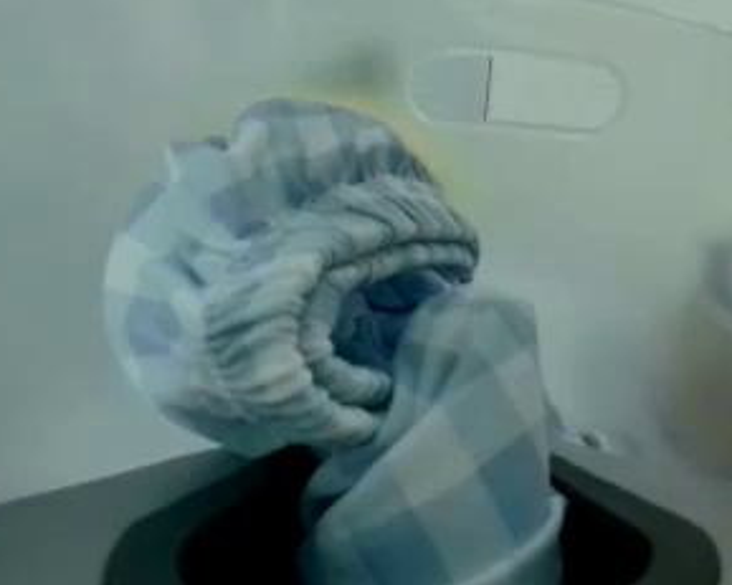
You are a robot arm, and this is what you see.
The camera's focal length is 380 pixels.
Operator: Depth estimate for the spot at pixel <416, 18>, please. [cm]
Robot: 53.8 cm.
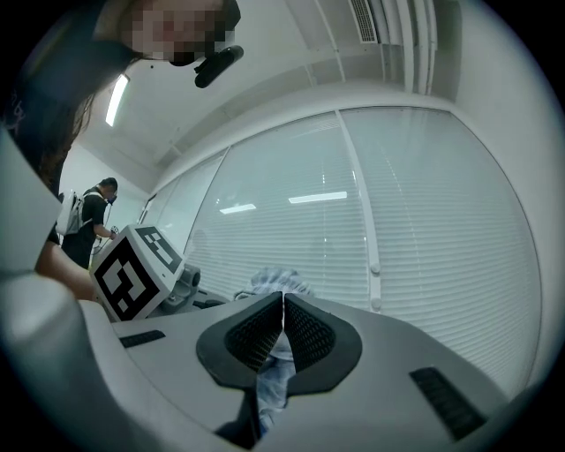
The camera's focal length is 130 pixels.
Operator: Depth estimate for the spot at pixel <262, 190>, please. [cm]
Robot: 72.0 cm.
